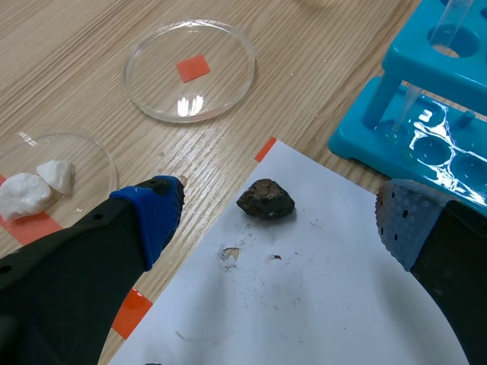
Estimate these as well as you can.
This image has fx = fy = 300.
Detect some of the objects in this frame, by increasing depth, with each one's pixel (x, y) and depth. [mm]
1. clear test tube: [456, 11], 110 mm
2. dark brown rock: [265, 199], 146 mm
3. white paper sheet: [318, 284], 147 mm
4. orange tape piece: [134, 308], 148 mm
5. blue test tube rack: [440, 146], 160 mm
6. orange tape piece: [26, 230], 167 mm
7. clear petri dish: [95, 176], 180 mm
8. orange tape piece: [262, 153], 180 mm
9. clear petri dish: [153, 80], 210 mm
10. orange tape piece: [189, 69], 212 mm

